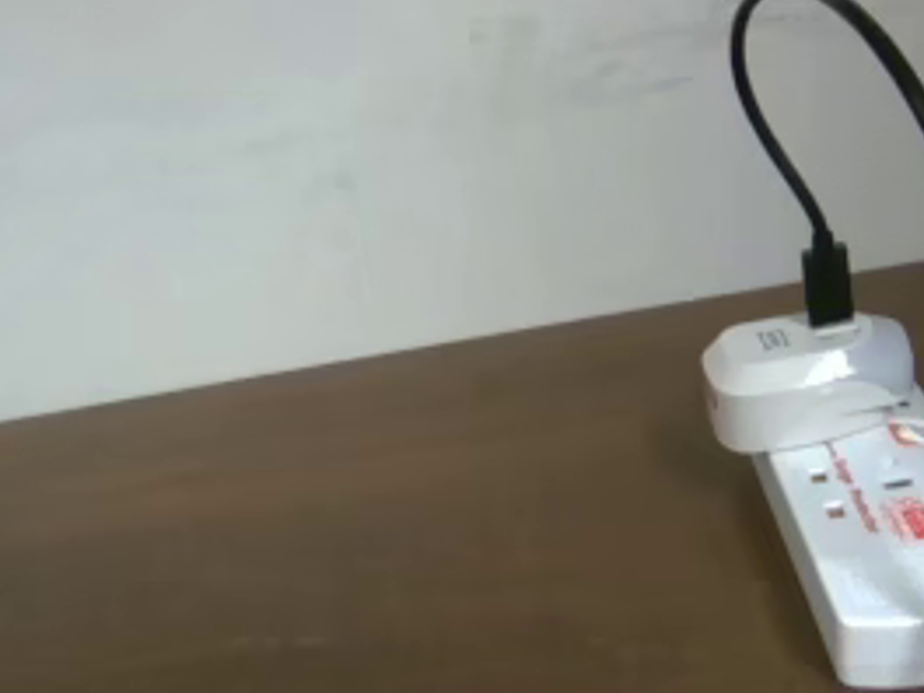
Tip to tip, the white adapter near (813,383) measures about 7 cm.
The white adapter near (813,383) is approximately 4 cm in width.
